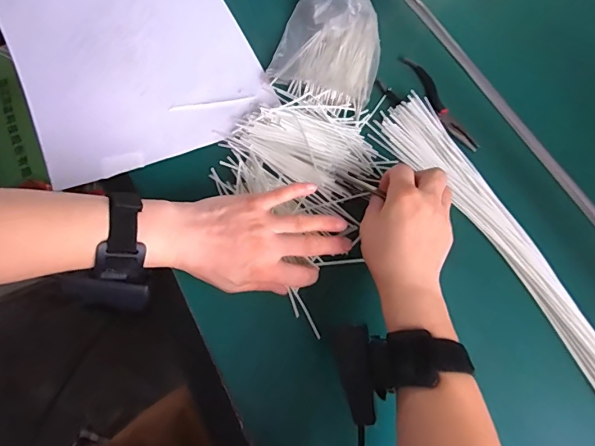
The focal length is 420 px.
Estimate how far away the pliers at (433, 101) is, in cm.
45.7
